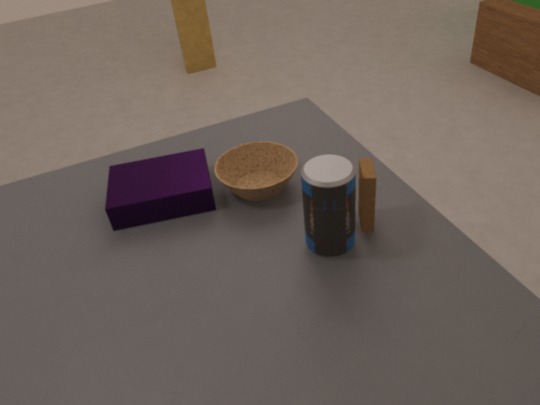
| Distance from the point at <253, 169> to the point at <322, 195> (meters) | 0.25 |
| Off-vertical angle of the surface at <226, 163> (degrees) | 29 |
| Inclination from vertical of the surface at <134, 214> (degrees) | 0 |
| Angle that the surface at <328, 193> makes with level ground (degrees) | 90 |
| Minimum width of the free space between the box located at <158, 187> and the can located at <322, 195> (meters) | 0.15 |
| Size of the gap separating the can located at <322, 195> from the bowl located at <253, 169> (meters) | 0.07 |
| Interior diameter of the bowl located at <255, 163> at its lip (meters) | 0.12 |
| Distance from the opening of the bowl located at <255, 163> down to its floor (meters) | 0.04 |
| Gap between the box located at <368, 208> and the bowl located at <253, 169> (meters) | 0.10 |
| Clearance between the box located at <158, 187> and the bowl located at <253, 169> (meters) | 0.01 |
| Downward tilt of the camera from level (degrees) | 38 |
